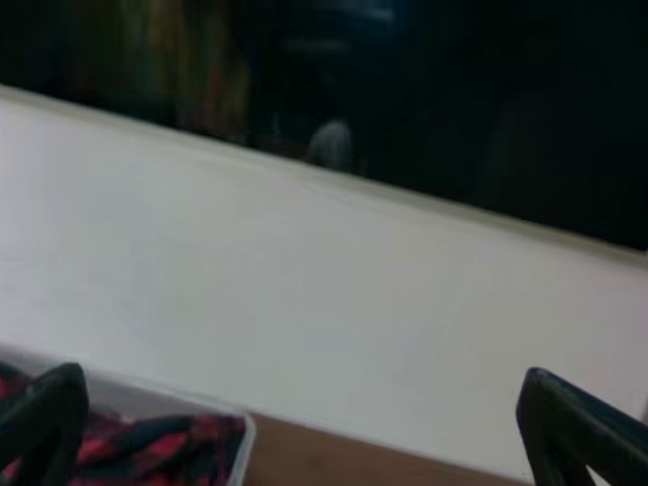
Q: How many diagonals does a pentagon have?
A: A pentagon has five diagonals.
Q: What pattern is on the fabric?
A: The fabric has a red and dark plaid pattern.
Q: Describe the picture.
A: A blurry, tilted view shows a white surface below a dark, reflective panel, with a bin of checked cloth on a brown surface at the lower left and two gripper fingers at the bottom corners.
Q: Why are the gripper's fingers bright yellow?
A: They aren't yellow; they're black.
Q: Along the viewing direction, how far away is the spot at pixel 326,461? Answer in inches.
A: 23.9 in
